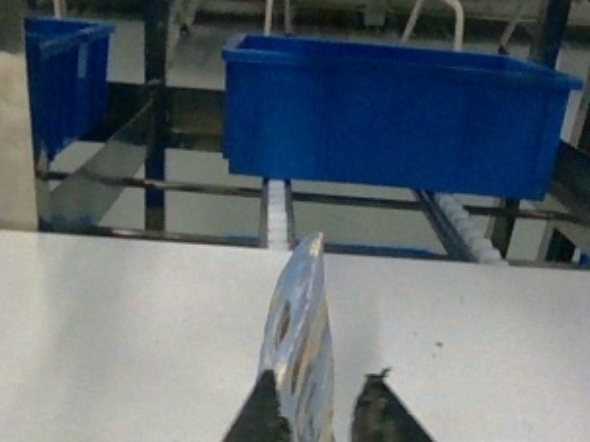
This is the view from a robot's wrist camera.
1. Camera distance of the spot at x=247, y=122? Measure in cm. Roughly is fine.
105
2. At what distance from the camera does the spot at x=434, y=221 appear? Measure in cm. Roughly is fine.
104
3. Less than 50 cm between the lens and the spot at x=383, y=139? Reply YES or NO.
NO.
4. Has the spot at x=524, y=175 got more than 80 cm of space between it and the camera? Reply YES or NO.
YES.
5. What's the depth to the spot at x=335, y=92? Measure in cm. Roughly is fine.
103
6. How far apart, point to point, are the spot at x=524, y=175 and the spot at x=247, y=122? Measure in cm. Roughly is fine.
38
